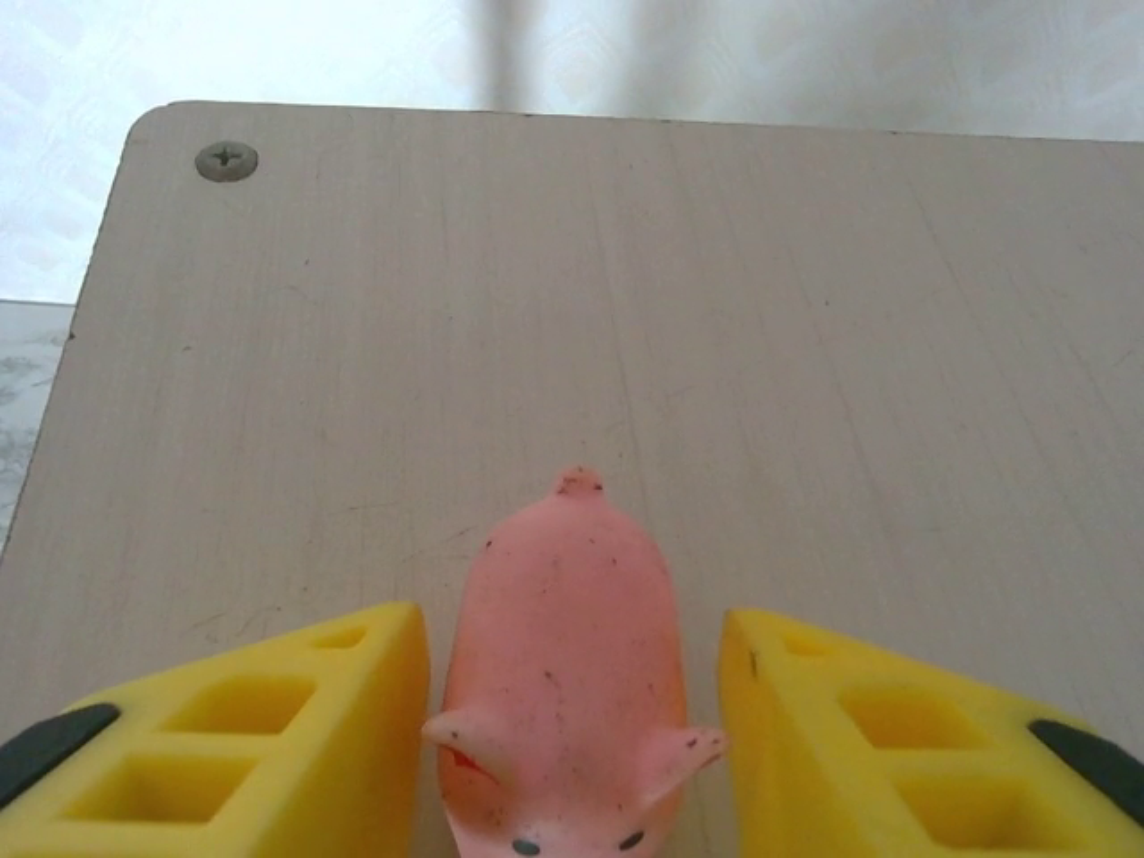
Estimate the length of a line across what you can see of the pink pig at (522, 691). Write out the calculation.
Real size: about 3.1 cm
Edge pixels: (428, 722), (680, 640)
Apparent size = sqrt((680 - 428)^2 + (722 - 640)^2) = 265 px
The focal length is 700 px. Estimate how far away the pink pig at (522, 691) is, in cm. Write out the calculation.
Depth = focal length * real size / apparent size = 700 * 3.1 / 265 = 8.2 cm
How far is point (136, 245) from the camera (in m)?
0.130
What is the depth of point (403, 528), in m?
0.109
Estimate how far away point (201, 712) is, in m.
0.067
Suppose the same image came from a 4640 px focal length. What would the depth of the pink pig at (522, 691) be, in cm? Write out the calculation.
Depth = focal length * real size / apparent size = 4640 * 3.1 / 265 = 54.3 cm
